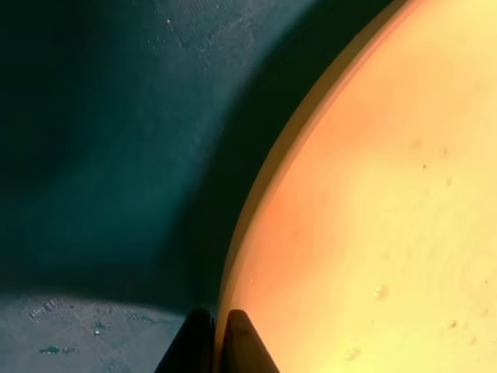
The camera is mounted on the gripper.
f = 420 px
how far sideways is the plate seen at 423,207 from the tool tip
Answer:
Right by 5.3 centimetres
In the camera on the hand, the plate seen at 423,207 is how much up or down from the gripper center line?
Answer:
Up by 1.9 centimetres
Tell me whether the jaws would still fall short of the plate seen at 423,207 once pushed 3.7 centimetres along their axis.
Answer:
No
